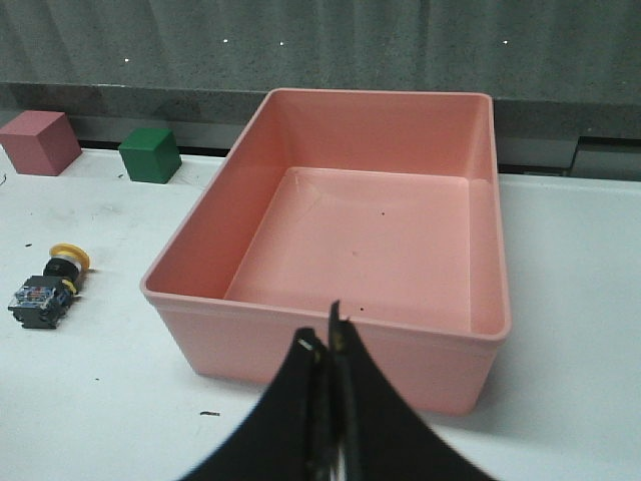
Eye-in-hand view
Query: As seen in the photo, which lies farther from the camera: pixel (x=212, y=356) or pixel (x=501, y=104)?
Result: Probably pixel (x=501, y=104).
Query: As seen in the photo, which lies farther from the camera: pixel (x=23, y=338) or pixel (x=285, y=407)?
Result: Probably pixel (x=23, y=338).
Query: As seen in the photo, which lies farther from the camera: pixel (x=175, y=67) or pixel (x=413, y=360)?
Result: Probably pixel (x=175, y=67).
